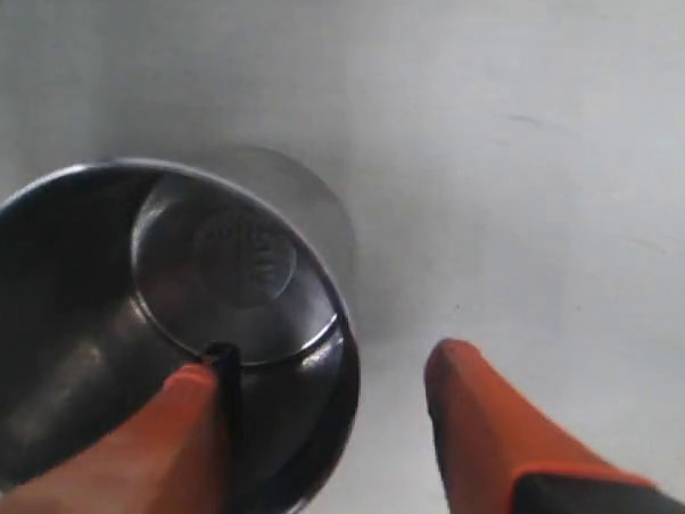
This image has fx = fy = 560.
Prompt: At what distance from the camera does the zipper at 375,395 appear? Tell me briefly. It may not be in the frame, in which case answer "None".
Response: None

Prompt: Give the depth of the mug at 107,325 relative to the camera. Tell me briefly. It may not be in the frame, in which case answer "None".
Response: Roughly 170mm.

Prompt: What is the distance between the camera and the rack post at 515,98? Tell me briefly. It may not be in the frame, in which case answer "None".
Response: None

